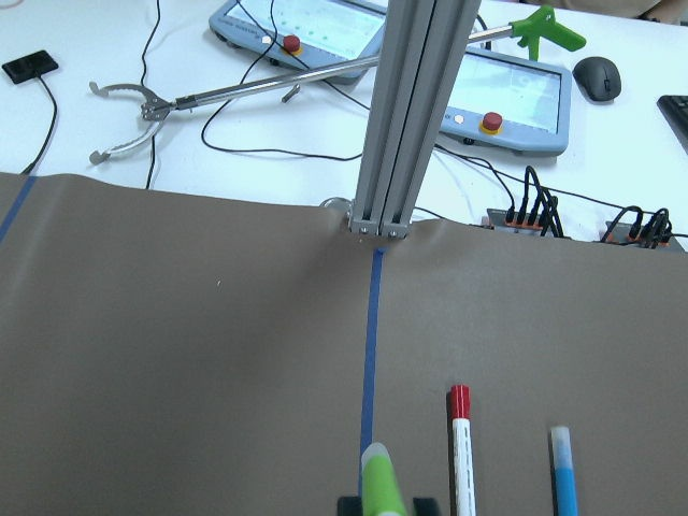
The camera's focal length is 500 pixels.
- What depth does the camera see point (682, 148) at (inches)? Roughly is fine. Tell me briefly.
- In camera coordinates, point (682, 148) has a depth of 32 inches.
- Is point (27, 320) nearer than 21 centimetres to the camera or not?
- no
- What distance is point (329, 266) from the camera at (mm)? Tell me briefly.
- In this image, the depth of point (329, 266) is roughly 529 millimetres.
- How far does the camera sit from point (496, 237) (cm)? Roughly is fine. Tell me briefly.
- From the viewpoint of this photo, point (496, 237) is 57 centimetres away.
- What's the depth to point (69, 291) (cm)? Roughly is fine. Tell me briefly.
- Measured from the camera, point (69, 291) is 48 centimetres away.
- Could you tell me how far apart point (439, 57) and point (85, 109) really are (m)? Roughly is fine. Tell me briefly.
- Measured point to point, point (439, 57) and point (85, 109) are 0.54 metres apart.
